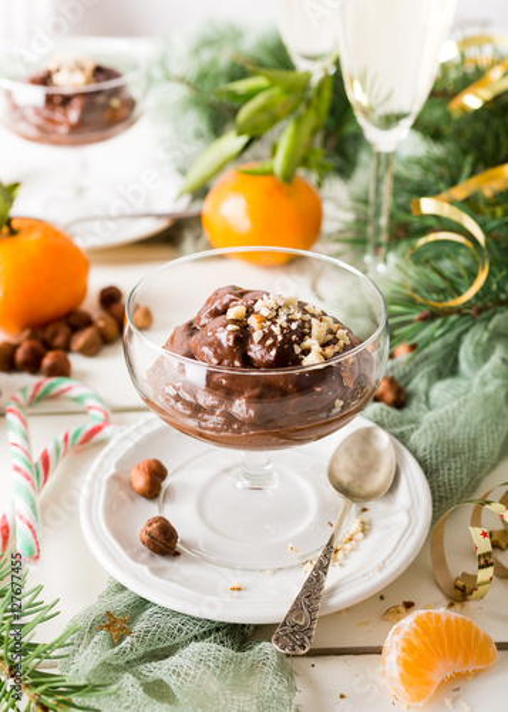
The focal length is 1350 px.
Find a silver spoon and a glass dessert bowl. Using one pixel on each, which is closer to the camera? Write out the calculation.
Silver spoon: at (355, 484), depth ≈ 58.7 cm
Glass dessert bowl: at (255, 393), depth ≈ 52.6 cm
Comparison: 52.6 < 58.7
Closer to the camera: glass dessert bowl
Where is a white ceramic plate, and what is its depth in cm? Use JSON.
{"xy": [215, 581], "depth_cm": 54.2}
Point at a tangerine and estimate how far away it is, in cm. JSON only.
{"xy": [262, 212], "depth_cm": 75.1}
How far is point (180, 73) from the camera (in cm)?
87.6
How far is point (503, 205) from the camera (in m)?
0.766
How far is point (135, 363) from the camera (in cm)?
56.6
